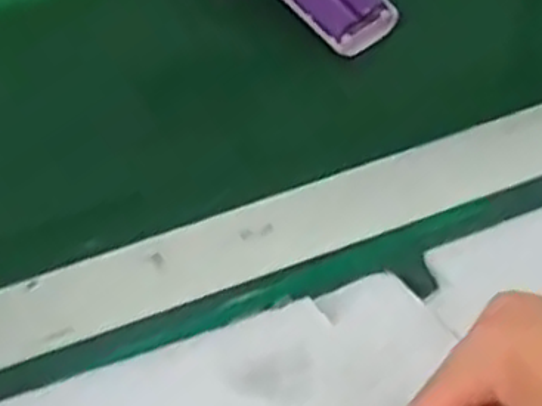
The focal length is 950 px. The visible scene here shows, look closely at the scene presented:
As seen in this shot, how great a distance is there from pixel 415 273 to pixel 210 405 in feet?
0.363

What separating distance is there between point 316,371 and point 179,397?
0.059 meters

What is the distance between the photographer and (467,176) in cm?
48.0

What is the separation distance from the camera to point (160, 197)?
0.626 m

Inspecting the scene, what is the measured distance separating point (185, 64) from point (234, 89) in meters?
0.035

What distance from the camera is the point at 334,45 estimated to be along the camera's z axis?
52.2 cm

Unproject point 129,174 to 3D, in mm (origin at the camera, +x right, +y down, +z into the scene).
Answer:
(-89, -18, 629)

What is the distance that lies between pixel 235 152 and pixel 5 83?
15.4 centimetres

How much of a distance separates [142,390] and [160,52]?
27.7cm

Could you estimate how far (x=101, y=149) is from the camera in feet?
2.077

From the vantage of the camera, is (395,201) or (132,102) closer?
(395,201)

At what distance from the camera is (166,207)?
62.5cm

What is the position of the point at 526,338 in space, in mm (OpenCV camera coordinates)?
(87, 46, 316)

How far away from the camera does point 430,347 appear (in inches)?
15.93

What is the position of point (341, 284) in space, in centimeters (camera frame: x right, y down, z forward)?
(3.3, 3.8, 43.9)

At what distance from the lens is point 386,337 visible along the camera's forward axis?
1.350 feet

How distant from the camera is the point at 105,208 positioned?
63.0cm

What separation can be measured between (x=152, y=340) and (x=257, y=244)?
67 mm

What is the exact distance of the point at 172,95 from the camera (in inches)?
24.72
